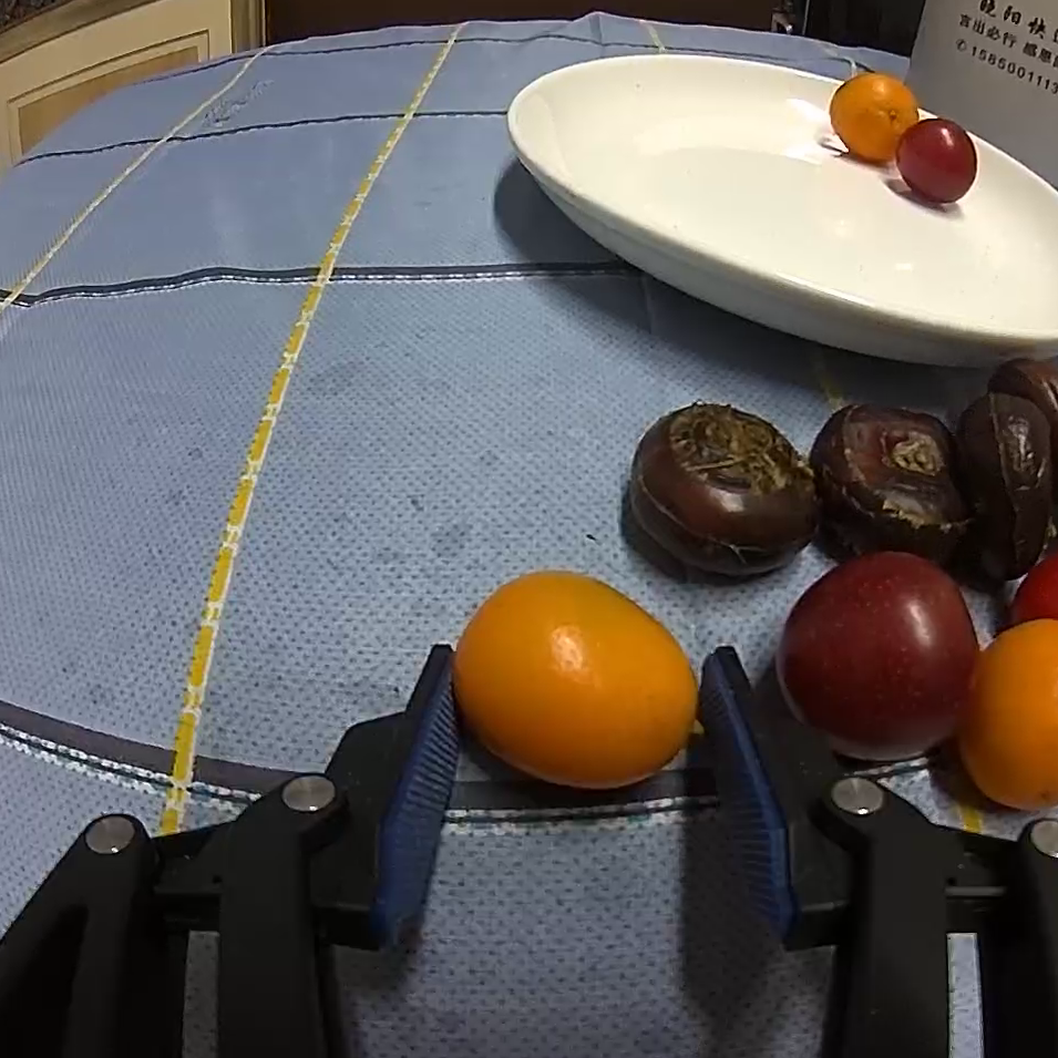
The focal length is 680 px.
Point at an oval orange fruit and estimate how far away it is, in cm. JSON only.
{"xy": [574, 676], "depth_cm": 9.7}
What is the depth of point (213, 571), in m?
0.140
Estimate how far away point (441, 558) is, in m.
0.146
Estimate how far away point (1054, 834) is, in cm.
6.1
